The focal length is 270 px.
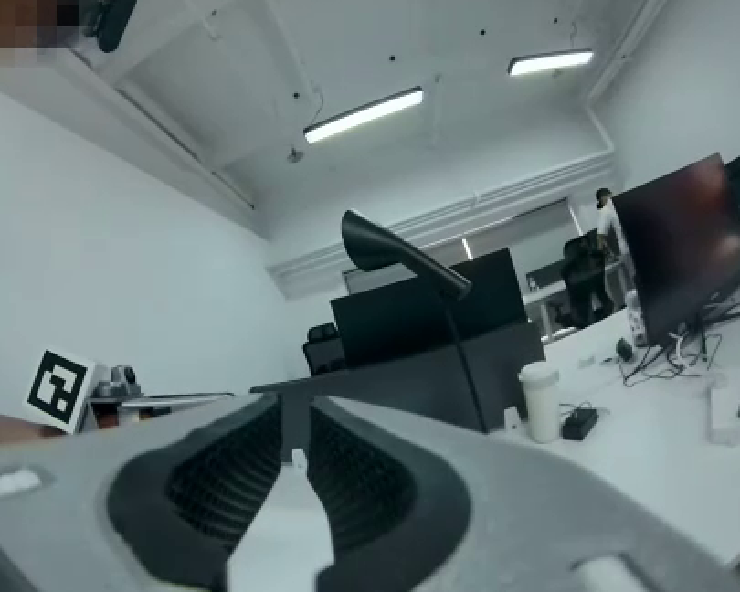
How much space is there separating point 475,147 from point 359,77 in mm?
1954

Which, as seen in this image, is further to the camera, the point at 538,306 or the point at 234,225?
the point at 538,306

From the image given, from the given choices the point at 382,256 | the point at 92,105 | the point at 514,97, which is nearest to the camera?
the point at 382,256

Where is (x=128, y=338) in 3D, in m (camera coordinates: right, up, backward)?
(-1.251, -0.274, -1.109)

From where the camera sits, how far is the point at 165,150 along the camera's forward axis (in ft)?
6.44

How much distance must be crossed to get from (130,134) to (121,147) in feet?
0.70

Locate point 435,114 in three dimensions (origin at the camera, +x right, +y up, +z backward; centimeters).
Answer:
(94.3, 223.4, -314.8)

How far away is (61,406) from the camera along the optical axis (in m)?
0.14

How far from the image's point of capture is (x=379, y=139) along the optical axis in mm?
3482

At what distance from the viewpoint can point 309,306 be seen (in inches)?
150.86

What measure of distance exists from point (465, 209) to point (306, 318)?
253.5cm

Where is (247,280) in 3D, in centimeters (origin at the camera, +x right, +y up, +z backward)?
(-130.1, 15.1, -276.1)

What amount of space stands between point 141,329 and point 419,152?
12.665 ft

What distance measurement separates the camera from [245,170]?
3166 mm

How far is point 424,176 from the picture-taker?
3642 millimetres

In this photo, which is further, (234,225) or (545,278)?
(545,278)

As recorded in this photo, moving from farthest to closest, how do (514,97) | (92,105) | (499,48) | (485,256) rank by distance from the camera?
1. (514,97)
2. (499,48)
3. (92,105)
4. (485,256)

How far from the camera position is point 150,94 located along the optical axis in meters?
1.61

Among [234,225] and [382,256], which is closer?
[382,256]

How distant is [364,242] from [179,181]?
2.67 meters

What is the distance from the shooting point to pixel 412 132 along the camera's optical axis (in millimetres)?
3545

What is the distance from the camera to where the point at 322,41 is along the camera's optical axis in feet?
6.25

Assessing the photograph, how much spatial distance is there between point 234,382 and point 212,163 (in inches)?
93.93
